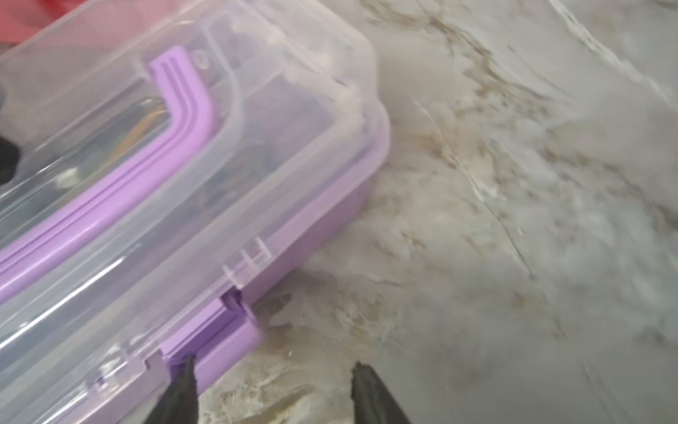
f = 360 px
What is the distance between the camera and the purple latch at pixel <215, 340>? Measure in cm.

15.1

Estimate depth: point <183, 321>. Measure in cm.

14.9

Is point <473, 129> nearer the camera than point <59, 345> is? Yes or no?

no

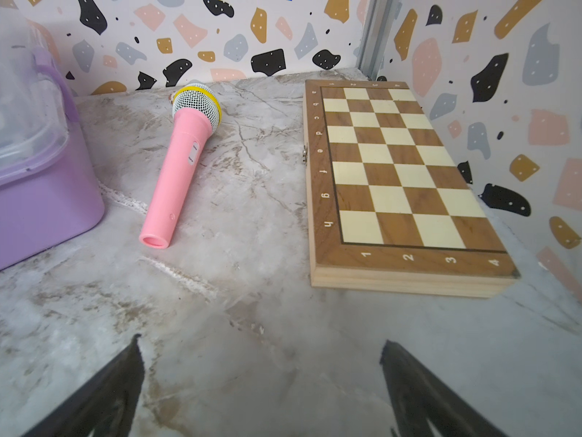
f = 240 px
What is the distance between the camera and point <206, 101>? Measure in cm.

24.3

Estimate depth: the chessboard at pixel <399, 171>. Measure in cm.

21.3

Is the pink microphone at pixel <180, 162> nearer the camera than point <72, 310> is? Yes or no?

no

